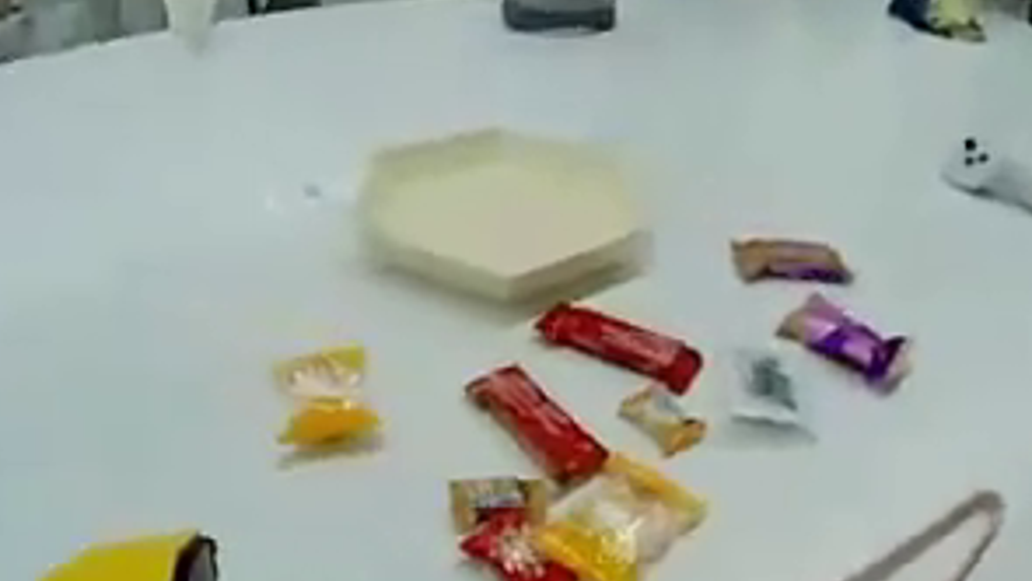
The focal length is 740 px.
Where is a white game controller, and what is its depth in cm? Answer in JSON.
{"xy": [977, 169], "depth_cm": 68.6}
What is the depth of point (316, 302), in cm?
43.0
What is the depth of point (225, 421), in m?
0.331
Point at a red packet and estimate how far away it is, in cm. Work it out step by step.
Location: (589, 330)
Edges: (547, 315), (697, 373)
Span in the image = sqrt((697 - 547)^2 + (373 - 315)^2) = 161 px
True span: about 9.4 cm
Distance = focal length * true span / span in the image = 740 * 9.4 / 161 = 43.2 cm
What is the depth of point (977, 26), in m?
1.416
